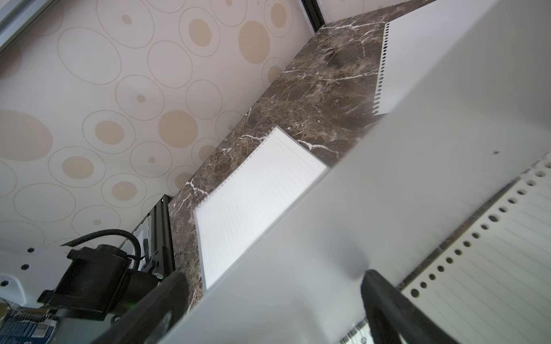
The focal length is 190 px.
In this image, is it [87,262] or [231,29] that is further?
[231,29]

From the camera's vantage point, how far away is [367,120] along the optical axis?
0.296 meters

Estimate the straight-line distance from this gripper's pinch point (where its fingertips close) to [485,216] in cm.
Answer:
19.3

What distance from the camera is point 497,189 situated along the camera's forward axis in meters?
0.167

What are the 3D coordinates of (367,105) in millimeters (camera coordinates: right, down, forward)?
(153, -100, 314)

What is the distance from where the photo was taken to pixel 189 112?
1.856 feet

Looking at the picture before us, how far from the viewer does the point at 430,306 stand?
154 millimetres

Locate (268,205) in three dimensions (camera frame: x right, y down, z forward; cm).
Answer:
(-0.9, 5.3, 31.9)

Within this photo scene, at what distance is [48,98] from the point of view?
41.5cm

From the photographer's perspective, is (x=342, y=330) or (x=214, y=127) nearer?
(x=342, y=330)

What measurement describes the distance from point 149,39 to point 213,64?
156 mm

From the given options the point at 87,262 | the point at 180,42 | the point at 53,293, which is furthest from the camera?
the point at 180,42

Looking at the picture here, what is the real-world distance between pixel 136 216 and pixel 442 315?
2.333 ft

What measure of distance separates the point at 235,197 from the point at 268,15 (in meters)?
0.531

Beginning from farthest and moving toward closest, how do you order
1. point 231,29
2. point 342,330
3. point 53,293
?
point 231,29
point 53,293
point 342,330

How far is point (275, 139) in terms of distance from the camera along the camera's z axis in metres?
0.403

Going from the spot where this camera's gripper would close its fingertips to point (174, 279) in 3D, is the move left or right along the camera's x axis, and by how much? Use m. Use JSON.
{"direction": "left", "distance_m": 0.045}

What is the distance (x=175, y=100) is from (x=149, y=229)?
344 mm

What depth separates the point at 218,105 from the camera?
601 millimetres

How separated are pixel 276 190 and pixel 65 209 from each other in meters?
0.576

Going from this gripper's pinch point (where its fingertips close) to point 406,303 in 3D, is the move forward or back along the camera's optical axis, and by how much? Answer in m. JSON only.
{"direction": "back", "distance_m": 0.024}

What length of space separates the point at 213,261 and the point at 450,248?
12.11 inches

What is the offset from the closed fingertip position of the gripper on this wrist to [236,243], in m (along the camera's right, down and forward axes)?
(-0.061, 0.059, 0.218)

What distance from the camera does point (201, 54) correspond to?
0.530 meters

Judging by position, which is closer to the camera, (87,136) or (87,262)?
(87,262)

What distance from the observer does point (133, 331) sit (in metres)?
0.061

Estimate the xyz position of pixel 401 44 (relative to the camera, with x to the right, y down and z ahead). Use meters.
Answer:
(0.228, -0.213, 0.344)
